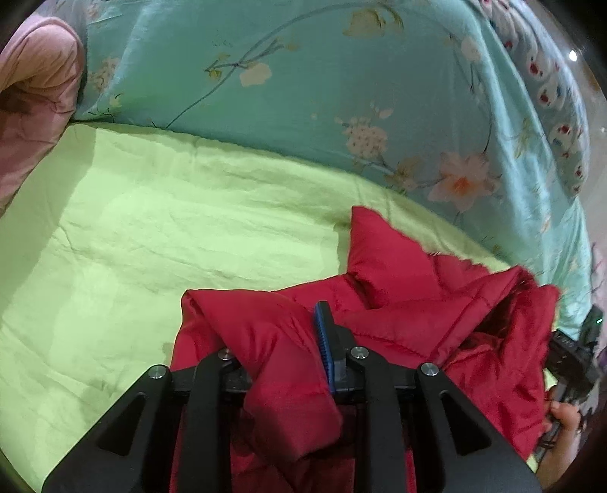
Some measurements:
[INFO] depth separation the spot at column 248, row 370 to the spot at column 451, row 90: 0.087 metres
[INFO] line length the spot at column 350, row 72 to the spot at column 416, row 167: 0.140 metres
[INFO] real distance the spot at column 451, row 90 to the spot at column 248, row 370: 0.291 metres
